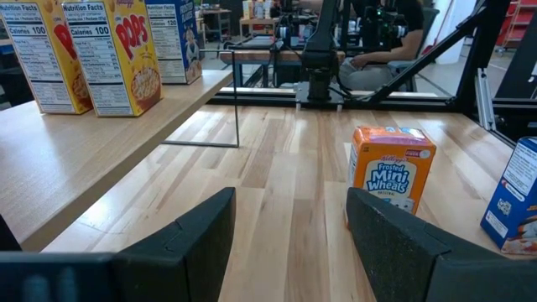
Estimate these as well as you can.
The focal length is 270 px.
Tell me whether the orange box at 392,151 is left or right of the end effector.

My answer: right.

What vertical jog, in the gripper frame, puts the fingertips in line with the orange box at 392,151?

In the gripper's own frame, the vertical correction needed to align with the orange box at 392,151 is 37 mm down.

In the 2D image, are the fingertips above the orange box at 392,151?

No.

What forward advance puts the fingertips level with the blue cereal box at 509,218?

Close to 150 mm.

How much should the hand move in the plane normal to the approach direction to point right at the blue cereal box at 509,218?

The sideways and vertical offset from the gripper's axis to the blue cereal box at 509,218 is 244 mm right and 108 mm down.

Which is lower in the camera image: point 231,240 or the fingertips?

Point 231,240 is lower in the camera image.

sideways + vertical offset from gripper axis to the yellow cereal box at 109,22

The offset is 146 mm left and 82 mm up.

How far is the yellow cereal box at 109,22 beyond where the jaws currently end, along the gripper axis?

It's 153 mm.

